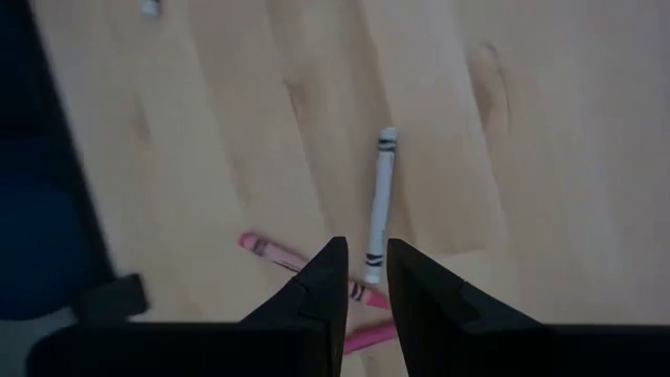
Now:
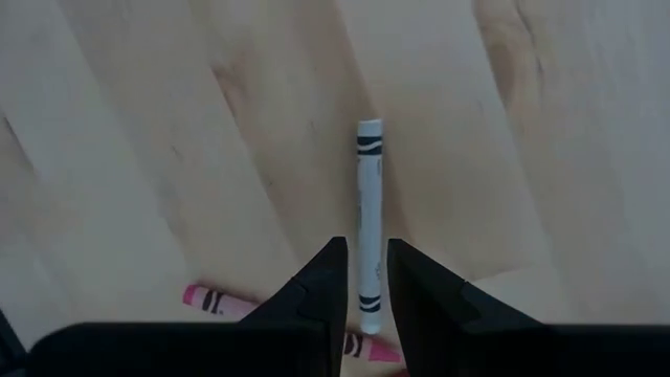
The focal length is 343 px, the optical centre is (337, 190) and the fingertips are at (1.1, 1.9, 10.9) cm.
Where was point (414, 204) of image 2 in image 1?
[413, 191]
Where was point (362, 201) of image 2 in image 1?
[377, 183]
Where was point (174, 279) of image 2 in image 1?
[234, 228]
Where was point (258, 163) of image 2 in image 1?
[308, 153]
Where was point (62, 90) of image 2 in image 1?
[180, 87]
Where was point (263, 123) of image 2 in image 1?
[315, 124]
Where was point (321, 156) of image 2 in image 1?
[353, 151]
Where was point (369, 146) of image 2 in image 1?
[386, 145]
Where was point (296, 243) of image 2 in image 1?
[326, 212]
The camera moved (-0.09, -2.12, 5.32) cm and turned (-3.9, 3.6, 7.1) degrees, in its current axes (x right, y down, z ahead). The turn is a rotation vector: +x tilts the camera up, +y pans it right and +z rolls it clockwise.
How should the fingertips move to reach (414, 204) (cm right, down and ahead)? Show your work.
Same point in image 1: (413, 191)
Lens distortion: small
With the camera's turn undone = (413, 191) rotated by (3.9, -3.6, -7.1) degrees = (389, 160)
Disparity in y = 160 - 204 = -44 px
Pixels from centre = 160 - 190 = -30 px
Depth = (focal length * move down - pixels from centre * move ahead) / disparity = (343 * (-2.12) - (-30) * 5.32) / (-44) = (-727.16 - (-159.6)) / (-44) = -567.56 / (-44) = 12.9 cm
Right of the camera = (x - centre x) * depth / focal length = (414 - 337) * 12.9 / 343 = 2.9 cm
Down from the camera = (y - centre y) * depth / focal length = (204 - 190) * 12.9 / 343 = 0.5 cm
From the fingertips = (right, down, depth) - fingertips = (2.9, 0.5, 12.9) - (1.1, 1.9, 10.9) = (1.8, -1.4, 2.0) cm
Would the fingertips close on that exact spot? no
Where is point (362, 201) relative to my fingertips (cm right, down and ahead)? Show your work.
Same point in image 1: (377, 183)
Lens distortion: small
With the camera's turn undone = (377, 183) rotated by (3.9, -3.6, -7.1) degrees = (353, 156)
Disparity in y = 156 - 201 = -45 px
Pixels from centre = 156 - 190 = -34 px
Depth = (focal length * move down - pixels from centre * move ahead) / disparity = (343 * (-2.12) - (-34) * 5.32) / (-45) = (-727.16 - (-180.88)) / (-45) = -546.28 / (-45) = 12.1 cm
Right of the camera = (x - centre x) * depth / focal length = (362 - 337) * 12.1 / 343 = 0.9 cm
Down from the camera = (y - centre y) * depth / focal length = (201 - 190) * 12.1 / 343 = 0.4 cm
From the fingertips = (right, down, depth) - fingertips = (0.9, 0.4, 12.1) - (1.1, 1.9, 10.9) = (-0.2, -1.5, 1.2) cm
Would the fingertips close on that exact spot? no
